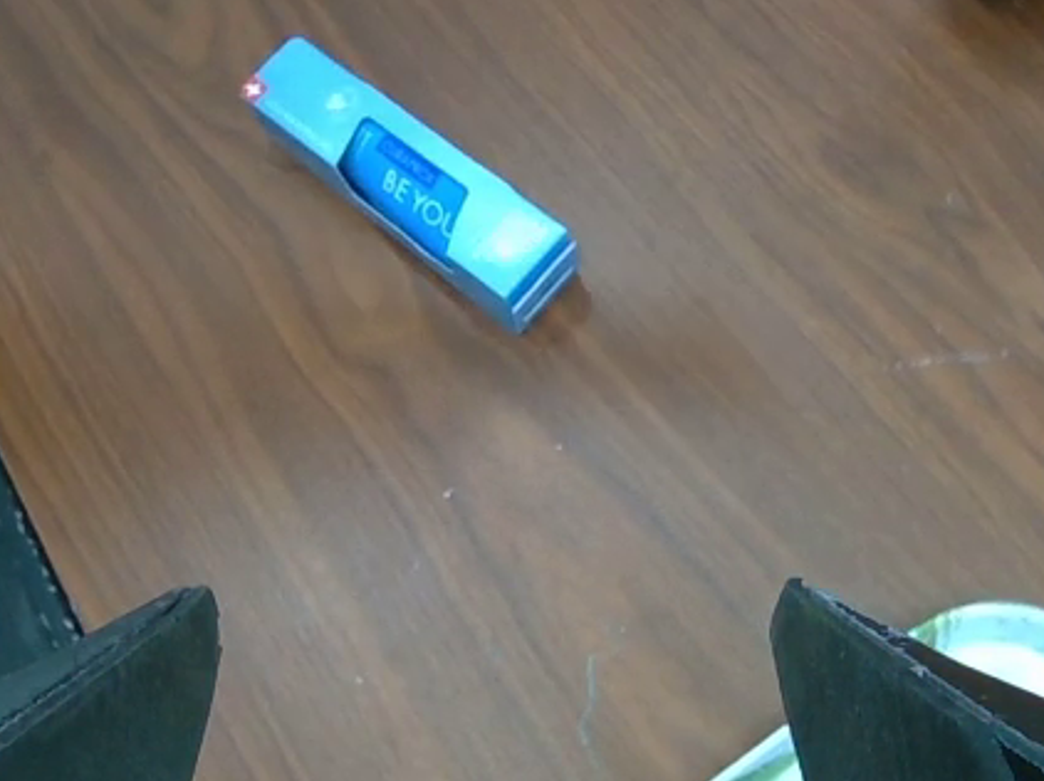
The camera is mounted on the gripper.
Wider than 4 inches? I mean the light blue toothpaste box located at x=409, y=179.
No

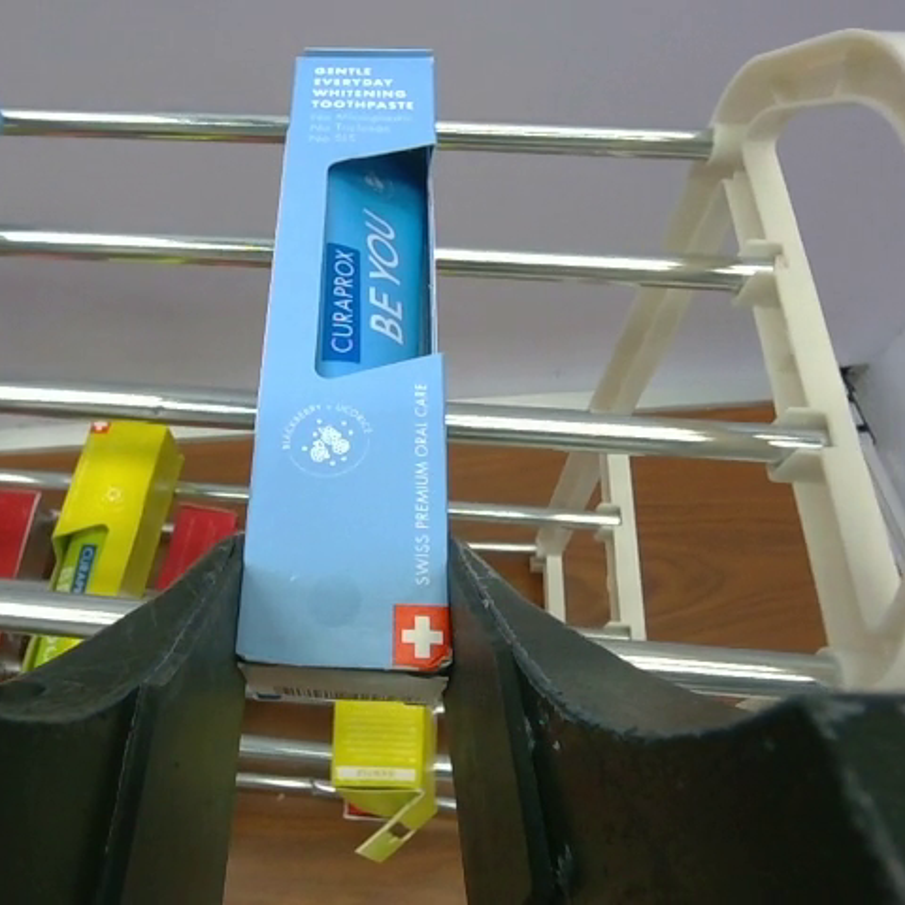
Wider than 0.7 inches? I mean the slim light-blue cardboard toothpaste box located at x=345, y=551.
Yes

